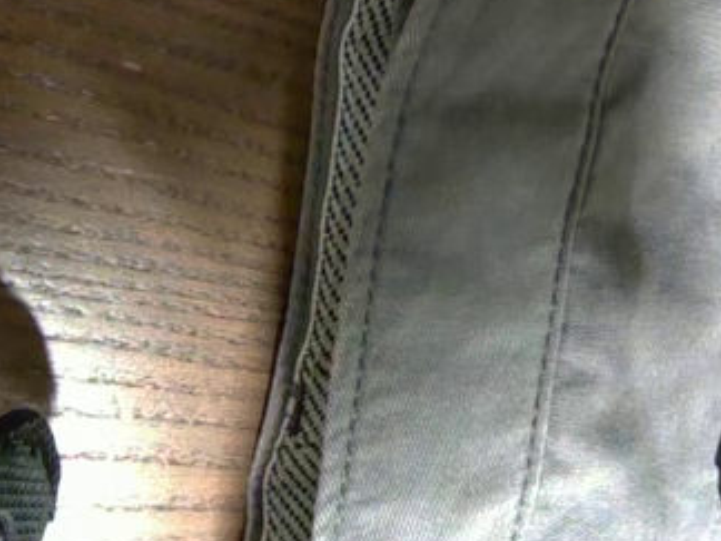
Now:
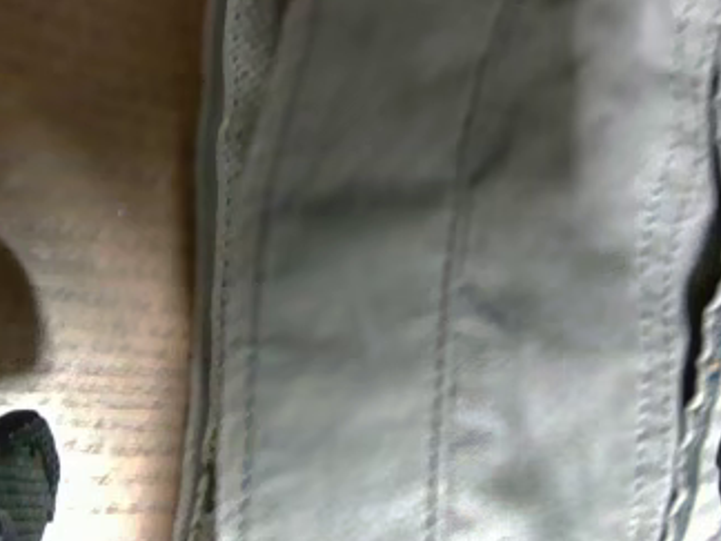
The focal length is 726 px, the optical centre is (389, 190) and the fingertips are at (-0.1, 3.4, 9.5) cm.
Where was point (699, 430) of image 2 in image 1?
out of view
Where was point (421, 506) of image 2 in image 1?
[523, 445]
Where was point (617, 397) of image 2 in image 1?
out of view
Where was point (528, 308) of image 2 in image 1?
[646, 249]
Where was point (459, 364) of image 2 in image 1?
[574, 300]
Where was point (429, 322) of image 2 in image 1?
[549, 252]
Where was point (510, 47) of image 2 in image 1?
out of view
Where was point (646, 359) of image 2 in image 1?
out of view
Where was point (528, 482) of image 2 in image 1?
[629, 432]
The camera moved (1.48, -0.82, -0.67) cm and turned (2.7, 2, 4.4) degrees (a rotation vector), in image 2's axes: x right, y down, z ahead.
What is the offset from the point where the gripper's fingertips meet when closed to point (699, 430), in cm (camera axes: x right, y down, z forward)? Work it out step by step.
Match in image 1: out of view, so can't triangulate
Depth by eye ~ 17.0 cm
Right of the camera = (x - centre x) * depth / focal length = (699 - 389) * 17.0 / 726 = 7.3 cm
Down from the camera = (y - centre y) * depth / focal length = (430 - 190) * 17.0 / 726 = 5.6 cm
Offset = (right, down, depth) - fingertips = (7.3, 5.6, 17.0) - (-0.1, 3.4, 9.5) = (7.4, 2.2, 7.5) cm
Between the fingers? no
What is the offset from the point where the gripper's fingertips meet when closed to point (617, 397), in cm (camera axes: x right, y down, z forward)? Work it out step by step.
Match in image 1: out of view, so can't triangulate
Depth by eye ~ 16.0 cm
Right of the camera = (x - centre x) * depth / focal length = (617 - 389) * 16.0 / 726 = 5.0 cm
Down from the camera = (y - centre y) * depth / focal length = (397 - 190) * 16.0 / 726 = 4.6 cm
Offset = (right, down, depth) - fingertips = (5.0, 4.6, 16.0) - (-0.1, 3.4, 9.5) = (5.1, 1.2, 6.5) cm
Between the fingers? no
